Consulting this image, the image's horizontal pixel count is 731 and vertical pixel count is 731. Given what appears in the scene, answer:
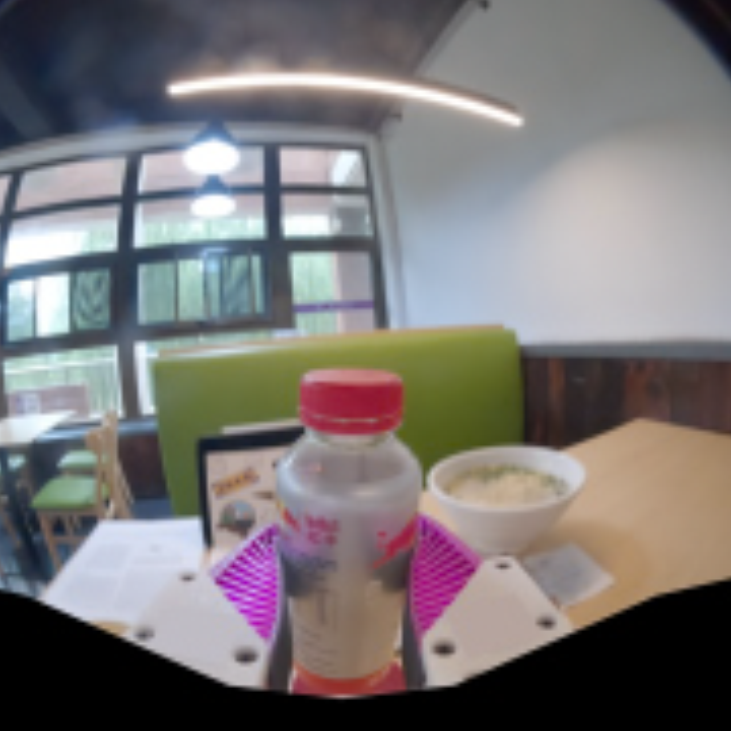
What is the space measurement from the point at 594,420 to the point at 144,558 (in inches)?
47.46

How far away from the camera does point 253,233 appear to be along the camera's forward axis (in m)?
2.79

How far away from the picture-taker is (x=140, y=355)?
8.074 feet

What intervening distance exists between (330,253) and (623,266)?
246.1cm

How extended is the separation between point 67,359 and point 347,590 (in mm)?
3200

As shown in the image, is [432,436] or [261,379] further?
[432,436]

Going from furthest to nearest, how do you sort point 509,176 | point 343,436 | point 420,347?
1. point 509,176
2. point 420,347
3. point 343,436

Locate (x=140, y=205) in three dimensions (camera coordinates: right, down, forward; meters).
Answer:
(-1.928, -1.424, 2.384)

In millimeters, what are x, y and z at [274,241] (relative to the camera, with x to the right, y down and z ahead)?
(-769, -1068, 2843)

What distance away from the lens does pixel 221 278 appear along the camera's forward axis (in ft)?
8.86

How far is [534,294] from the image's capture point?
1.57m

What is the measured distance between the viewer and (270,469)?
0.49 m

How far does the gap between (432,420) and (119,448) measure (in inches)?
89.83

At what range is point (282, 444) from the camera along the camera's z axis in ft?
1.68

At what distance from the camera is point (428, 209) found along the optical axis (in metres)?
2.40

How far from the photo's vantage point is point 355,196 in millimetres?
3116

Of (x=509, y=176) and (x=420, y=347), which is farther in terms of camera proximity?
(x=509, y=176)
